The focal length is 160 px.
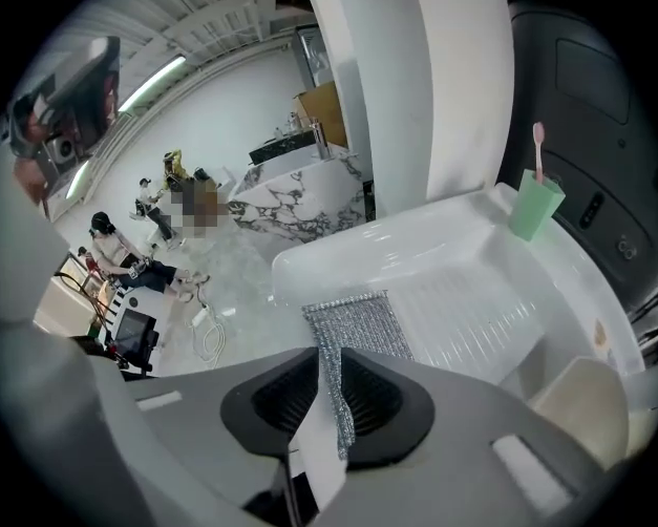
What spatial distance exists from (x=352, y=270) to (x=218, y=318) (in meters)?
1.519

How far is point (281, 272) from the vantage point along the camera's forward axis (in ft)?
0.688

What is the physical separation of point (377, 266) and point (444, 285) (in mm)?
107

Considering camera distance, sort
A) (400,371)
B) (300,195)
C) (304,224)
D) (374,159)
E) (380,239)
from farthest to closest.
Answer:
(304,224)
(300,195)
(374,159)
(380,239)
(400,371)

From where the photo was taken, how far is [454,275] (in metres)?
0.205

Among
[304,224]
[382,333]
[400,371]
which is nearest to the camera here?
[400,371]

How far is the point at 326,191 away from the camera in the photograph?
52.0 cm

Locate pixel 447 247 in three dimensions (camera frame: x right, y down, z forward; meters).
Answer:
(0.183, -0.026, 0.210)

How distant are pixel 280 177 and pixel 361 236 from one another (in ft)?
1.250

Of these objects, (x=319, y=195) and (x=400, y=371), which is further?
(x=319, y=195)

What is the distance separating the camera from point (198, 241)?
7.195ft

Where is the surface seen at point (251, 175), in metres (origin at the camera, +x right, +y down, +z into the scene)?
(-0.408, -0.463, 0.728)

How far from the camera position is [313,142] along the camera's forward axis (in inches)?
42.05

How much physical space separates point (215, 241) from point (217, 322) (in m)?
1.392

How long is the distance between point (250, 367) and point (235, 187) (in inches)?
26.66

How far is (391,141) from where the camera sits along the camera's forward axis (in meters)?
0.270

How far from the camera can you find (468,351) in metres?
0.145

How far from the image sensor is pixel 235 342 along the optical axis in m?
1.073

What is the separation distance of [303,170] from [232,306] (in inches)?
53.01

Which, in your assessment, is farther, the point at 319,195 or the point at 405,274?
the point at 319,195

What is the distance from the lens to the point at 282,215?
539 mm

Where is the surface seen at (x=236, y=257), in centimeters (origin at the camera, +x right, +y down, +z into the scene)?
(-108.4, -7.2, 171.1)

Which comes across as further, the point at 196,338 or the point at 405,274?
the point at 196,338
